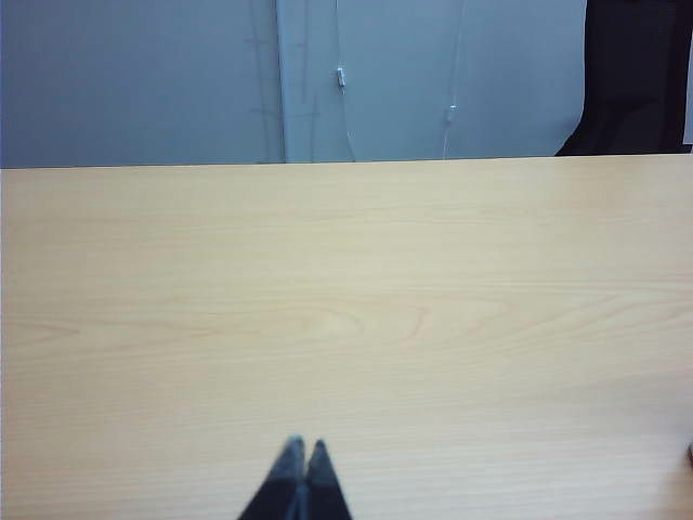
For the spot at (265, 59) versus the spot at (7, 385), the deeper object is the spot at (265, 59).
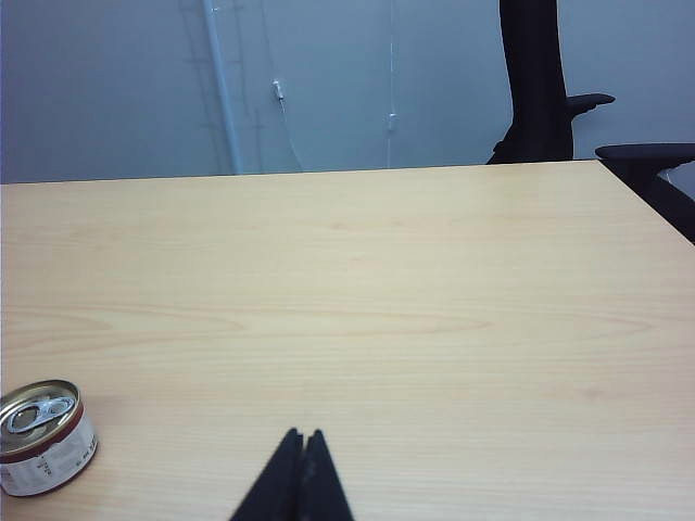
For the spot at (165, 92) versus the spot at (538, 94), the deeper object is the spot at (165, 92).
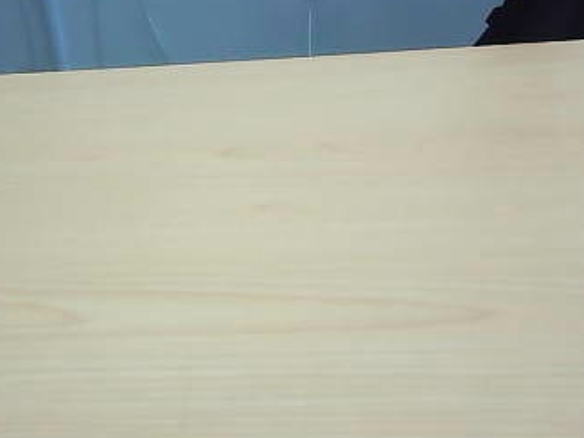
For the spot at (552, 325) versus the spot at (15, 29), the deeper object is the spot at (15, 29).
